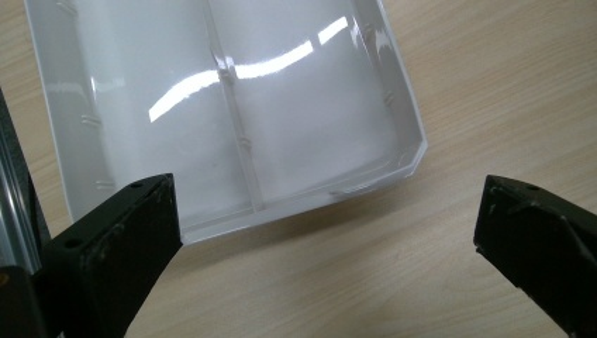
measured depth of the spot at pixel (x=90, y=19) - 18.6 cm.
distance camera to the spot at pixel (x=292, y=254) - 16.7 cm.
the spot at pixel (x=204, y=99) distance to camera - 17.7 cm.
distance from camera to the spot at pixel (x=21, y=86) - 18.6 cm.
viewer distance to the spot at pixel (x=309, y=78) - 17.4 cm.
